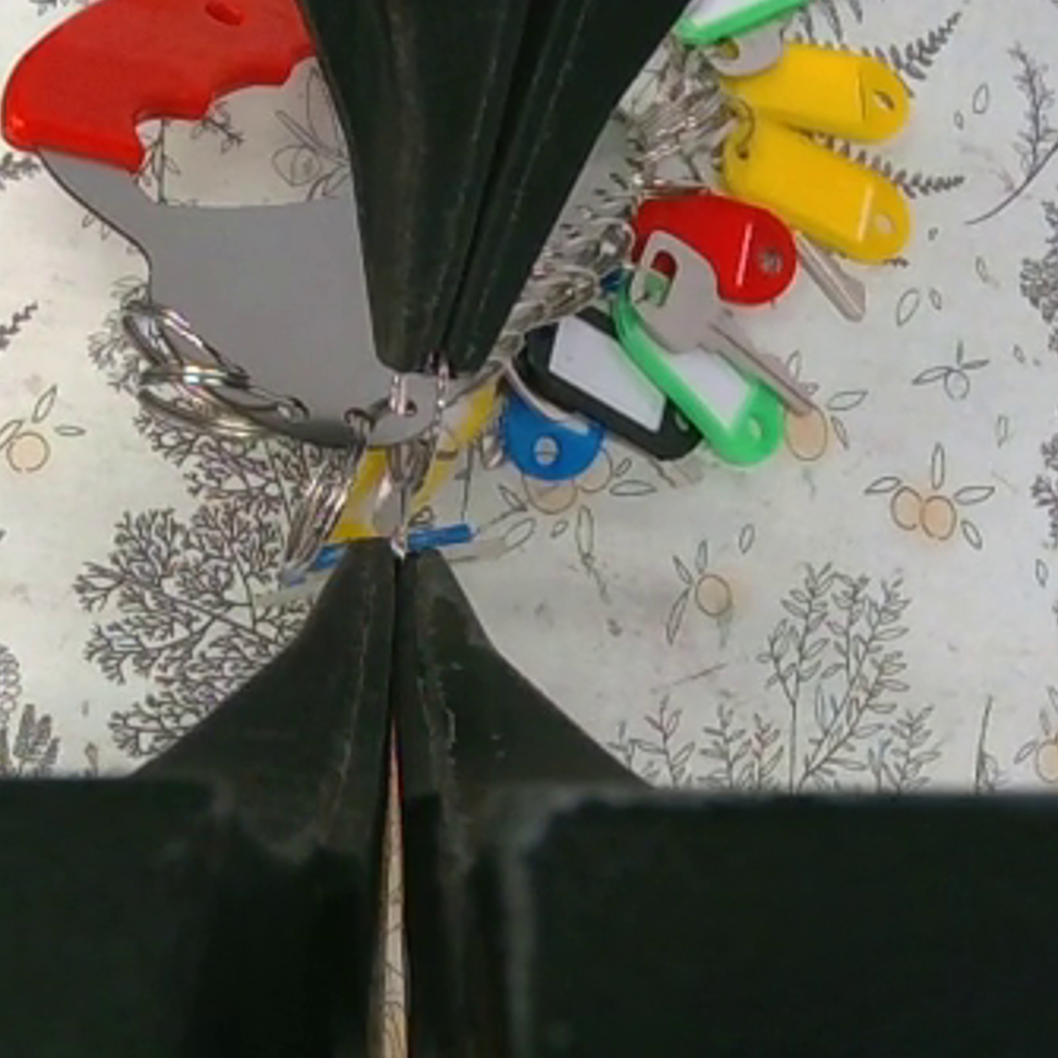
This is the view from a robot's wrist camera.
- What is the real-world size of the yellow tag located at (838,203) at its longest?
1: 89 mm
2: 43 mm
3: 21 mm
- 2
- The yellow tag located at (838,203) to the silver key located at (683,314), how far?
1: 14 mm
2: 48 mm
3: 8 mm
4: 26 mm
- 2
